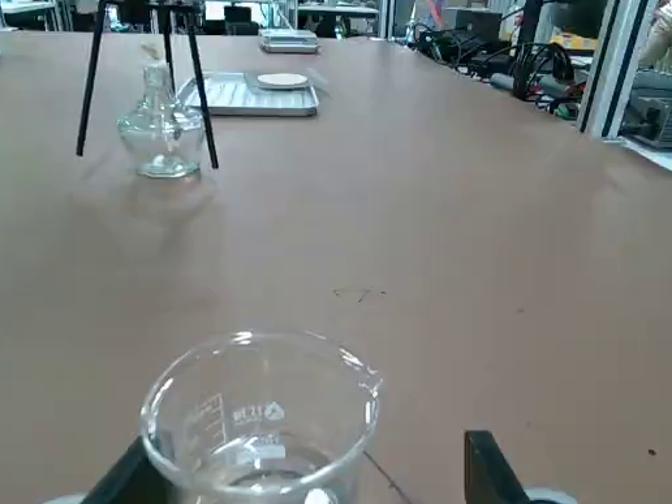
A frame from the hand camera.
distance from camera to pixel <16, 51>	110.8 cm
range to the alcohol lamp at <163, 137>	44.6 cm
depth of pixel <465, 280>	32.4 cm
